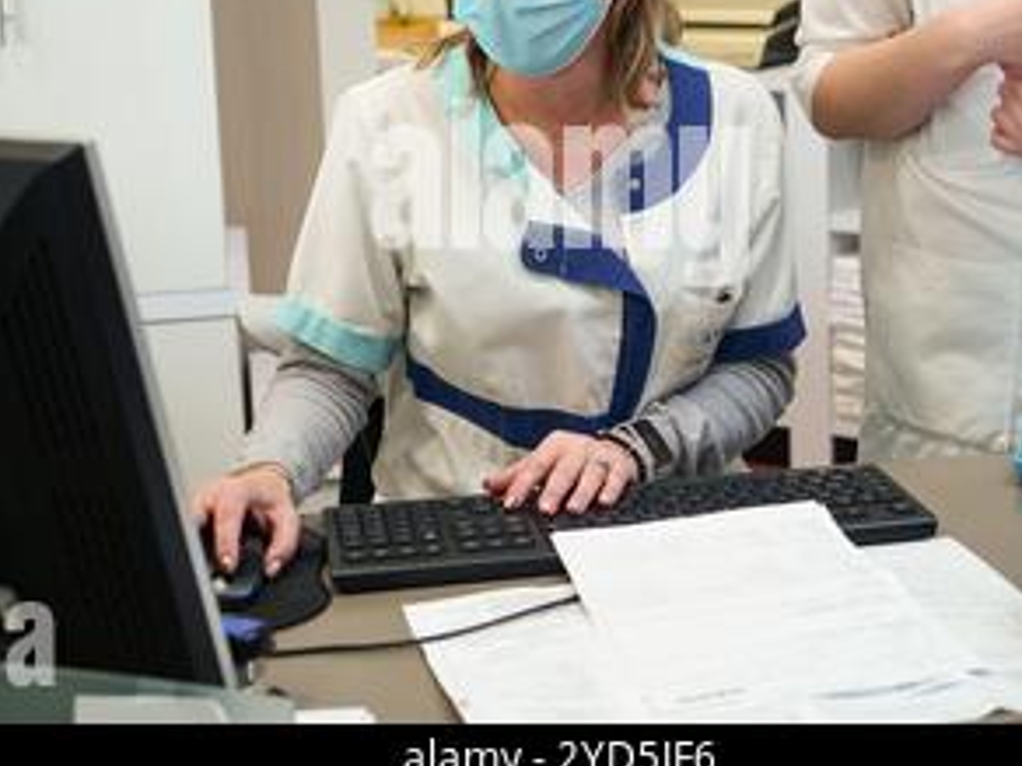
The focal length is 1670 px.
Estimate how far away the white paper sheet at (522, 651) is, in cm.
102.2
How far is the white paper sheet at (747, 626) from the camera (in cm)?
104.9
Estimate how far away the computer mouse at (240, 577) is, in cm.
116.9
